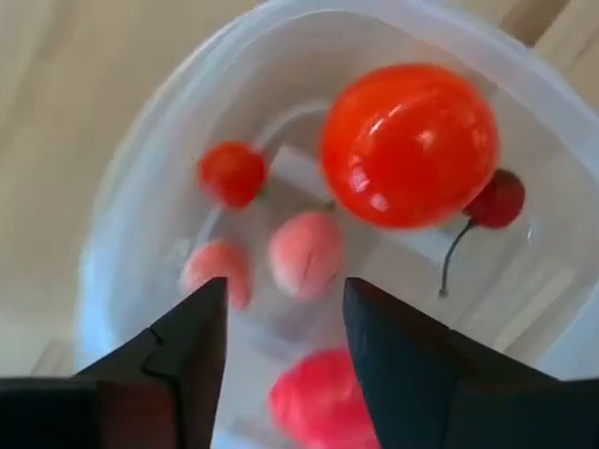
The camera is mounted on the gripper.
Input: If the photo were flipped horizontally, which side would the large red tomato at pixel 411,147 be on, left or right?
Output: left
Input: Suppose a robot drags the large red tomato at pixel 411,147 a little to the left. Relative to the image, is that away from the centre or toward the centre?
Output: toward the centre
